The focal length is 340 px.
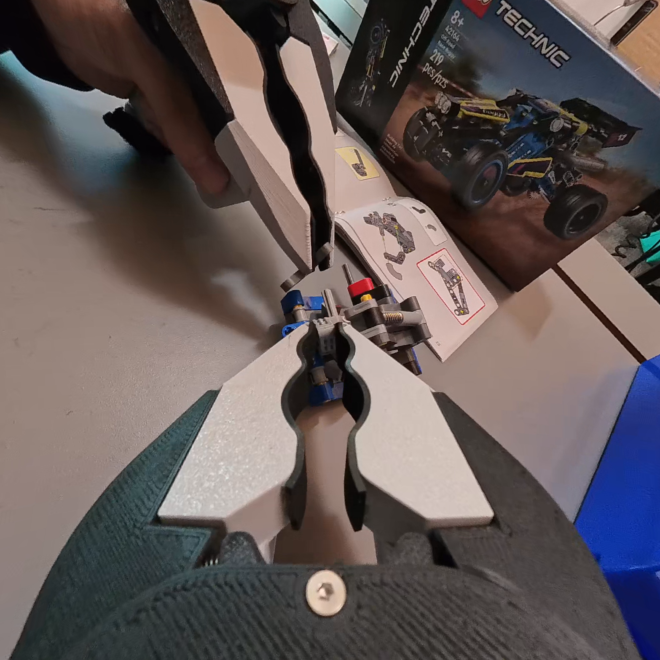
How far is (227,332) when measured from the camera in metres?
0.177

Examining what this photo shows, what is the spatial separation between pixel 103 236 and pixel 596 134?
1.020 feet

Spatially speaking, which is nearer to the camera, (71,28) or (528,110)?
(71,28)

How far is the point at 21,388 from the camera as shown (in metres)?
0.127

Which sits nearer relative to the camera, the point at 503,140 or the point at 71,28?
the point at 71,28

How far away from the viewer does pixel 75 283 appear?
0.158 metres

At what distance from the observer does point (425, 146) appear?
1.017ft

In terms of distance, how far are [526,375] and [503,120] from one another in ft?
0.630

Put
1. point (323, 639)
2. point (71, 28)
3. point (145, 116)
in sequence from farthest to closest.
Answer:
point (145, 116), point (71, 28), point (323, 639)

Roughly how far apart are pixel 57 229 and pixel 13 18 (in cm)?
9.1

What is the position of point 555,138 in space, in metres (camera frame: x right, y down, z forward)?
(0.159, -0.133, 0.254)

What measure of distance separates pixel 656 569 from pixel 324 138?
0.239 m

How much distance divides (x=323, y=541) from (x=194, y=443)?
97mm

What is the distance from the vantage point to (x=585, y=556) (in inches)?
2.18

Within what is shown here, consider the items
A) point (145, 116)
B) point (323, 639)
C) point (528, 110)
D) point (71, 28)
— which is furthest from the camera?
point (528, 110)

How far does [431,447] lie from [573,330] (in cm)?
33.0

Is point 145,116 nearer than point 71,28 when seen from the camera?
No

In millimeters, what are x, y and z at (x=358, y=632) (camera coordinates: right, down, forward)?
(4, 41, 42)

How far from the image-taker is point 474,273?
31.0 cm

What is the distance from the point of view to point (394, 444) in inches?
3.02

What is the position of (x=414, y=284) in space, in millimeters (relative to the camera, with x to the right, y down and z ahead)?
(63, -32, 258)

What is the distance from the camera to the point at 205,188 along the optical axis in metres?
0.165

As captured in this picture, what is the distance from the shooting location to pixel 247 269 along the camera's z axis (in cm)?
20.6
